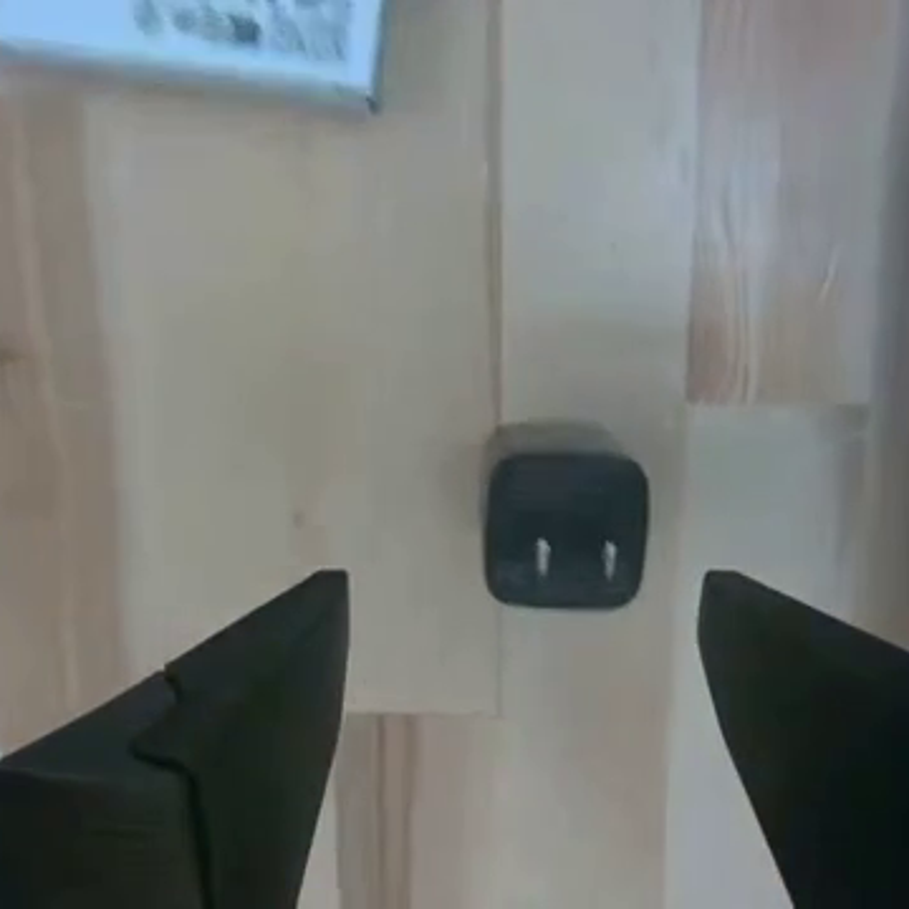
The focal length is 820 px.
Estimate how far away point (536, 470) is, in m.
0.16
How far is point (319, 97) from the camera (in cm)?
17.8
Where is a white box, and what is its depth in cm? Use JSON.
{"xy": [281, 46], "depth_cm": 16.8}
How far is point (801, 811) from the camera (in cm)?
8.2
